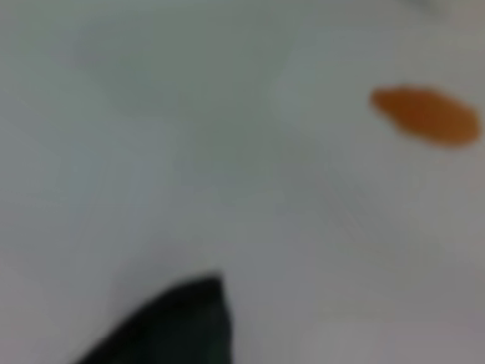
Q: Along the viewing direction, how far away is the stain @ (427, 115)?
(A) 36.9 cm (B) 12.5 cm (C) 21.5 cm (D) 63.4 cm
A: (A)
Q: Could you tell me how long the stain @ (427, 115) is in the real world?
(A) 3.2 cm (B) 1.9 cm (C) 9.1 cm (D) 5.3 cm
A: (D)
